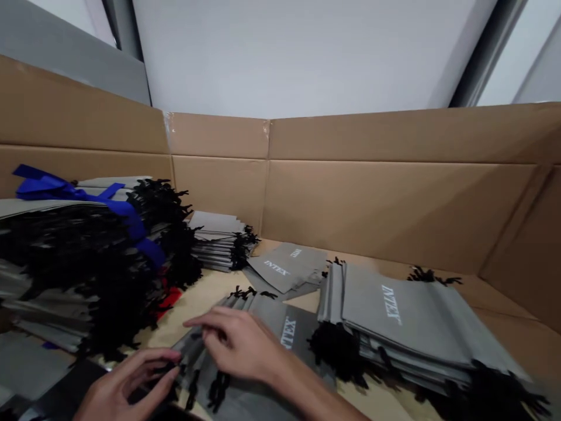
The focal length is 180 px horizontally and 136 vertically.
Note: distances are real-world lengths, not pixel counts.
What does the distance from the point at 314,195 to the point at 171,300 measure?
1.986ft

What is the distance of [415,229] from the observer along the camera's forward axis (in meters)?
0.679

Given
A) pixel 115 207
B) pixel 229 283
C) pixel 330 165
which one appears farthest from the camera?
pixel 330 165

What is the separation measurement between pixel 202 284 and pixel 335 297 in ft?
1.111

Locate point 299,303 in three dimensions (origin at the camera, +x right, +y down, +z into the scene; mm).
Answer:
(40, 290, 449)

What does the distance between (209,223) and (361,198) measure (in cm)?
55.7

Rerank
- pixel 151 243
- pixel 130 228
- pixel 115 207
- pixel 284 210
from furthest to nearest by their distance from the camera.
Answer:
pixel 284 210 → pixel 151 243 → pixel 130 228 → pixel 115 207

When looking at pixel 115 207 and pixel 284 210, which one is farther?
pixel 284 210

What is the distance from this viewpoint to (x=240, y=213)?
75.7cm

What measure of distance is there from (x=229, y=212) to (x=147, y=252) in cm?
43.9

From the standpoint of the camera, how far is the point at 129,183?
0.943ft

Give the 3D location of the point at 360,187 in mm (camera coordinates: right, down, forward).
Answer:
(260, -102, 667)

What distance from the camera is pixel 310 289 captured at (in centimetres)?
51.4

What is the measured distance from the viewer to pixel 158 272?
0.352 metres

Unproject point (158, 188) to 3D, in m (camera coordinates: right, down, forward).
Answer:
(-0.233, -0.056, 0.316)

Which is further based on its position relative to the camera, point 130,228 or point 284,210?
point 284,210

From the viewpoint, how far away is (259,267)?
22.70 inches

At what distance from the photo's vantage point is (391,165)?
636mm

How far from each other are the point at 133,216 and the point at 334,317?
38.9 cm

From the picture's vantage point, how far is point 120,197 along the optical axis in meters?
0.267

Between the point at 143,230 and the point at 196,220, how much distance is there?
38.9 cm

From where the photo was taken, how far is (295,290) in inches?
19.69

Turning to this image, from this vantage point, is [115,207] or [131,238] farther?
[131,238]
